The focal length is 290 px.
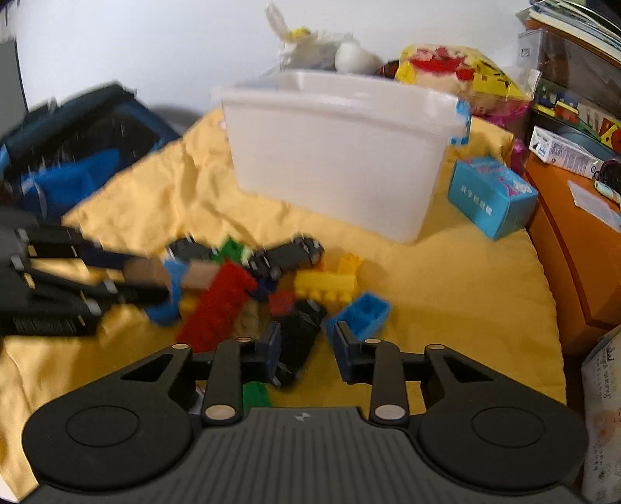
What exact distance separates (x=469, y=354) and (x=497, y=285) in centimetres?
9.1

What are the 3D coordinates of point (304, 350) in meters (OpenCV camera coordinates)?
(-0.002, 0.061, 0.187)

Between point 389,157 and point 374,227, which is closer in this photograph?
point 389,157

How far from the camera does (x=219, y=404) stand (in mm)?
59

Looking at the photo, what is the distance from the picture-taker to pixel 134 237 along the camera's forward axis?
0.295m

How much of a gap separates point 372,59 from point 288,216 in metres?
0.477

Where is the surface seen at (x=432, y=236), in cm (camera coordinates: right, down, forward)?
(13.8, -2.6, 30.1)

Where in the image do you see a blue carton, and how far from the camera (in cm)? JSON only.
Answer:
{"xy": [491, 193], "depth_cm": 28.7}

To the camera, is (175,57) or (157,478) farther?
(175,57)

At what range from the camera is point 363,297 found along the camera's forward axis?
8.31 inches

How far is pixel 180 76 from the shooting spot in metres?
0.789

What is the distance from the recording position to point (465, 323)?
0.695ft

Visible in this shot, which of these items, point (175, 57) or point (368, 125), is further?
point (175, 57)

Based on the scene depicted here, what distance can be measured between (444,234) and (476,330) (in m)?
0.132

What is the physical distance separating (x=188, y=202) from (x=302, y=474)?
1.112 ft

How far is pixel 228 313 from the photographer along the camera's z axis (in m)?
0.192

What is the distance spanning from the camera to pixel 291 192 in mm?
323

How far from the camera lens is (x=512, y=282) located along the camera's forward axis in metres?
0.240

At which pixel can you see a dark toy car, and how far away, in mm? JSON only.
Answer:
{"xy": [296, 341], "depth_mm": 190}
